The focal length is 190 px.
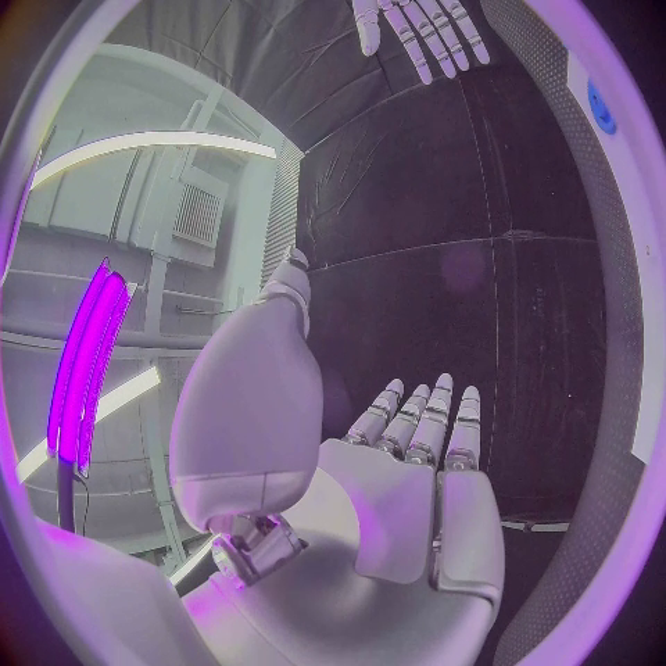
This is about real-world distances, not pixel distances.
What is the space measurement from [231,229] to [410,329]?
216.2 cm

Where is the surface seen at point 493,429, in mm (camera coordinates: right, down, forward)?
(510, 243, 453)

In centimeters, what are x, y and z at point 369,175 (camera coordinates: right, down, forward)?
(16.2, -61.3, 76.5)

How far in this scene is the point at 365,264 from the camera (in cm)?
77.8

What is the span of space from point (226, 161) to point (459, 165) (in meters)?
2.72

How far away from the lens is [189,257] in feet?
5.19

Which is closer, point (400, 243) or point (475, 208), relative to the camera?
point (475, 208)

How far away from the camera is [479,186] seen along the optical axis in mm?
476

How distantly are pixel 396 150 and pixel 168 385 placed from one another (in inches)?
92.20

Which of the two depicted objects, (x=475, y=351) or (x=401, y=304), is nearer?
(x=475, y=351)

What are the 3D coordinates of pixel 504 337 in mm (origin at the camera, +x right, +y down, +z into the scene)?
(535, 5, 454)

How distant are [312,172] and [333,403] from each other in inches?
42.93

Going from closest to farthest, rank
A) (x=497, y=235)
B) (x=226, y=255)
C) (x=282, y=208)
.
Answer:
(x=497, y=235)
(x=282, y=208)
(x=226, y=255)

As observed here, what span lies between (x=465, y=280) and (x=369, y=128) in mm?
818

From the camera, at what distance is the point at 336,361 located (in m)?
0.85

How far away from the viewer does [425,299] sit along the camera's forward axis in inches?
24.56

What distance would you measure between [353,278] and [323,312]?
20.1 cm

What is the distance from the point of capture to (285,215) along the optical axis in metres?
1.20

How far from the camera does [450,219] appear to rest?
1.832 ft

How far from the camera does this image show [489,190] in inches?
17.93

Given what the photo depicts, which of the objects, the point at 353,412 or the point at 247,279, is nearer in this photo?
the point at 353,412

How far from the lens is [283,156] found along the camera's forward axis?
4.324ft

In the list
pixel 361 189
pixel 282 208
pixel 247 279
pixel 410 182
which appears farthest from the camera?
pixel 247 279
